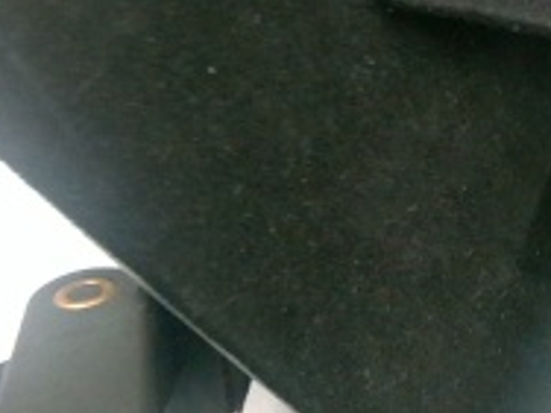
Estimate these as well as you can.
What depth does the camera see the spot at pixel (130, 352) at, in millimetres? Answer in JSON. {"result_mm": 68}
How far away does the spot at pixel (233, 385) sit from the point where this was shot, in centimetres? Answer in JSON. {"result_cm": 8.5}
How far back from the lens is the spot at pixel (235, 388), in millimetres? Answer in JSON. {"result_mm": 86}
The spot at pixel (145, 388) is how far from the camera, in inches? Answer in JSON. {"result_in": 2.5}
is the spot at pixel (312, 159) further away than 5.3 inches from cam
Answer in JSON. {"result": false}
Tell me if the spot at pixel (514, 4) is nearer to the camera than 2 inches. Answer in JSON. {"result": false}
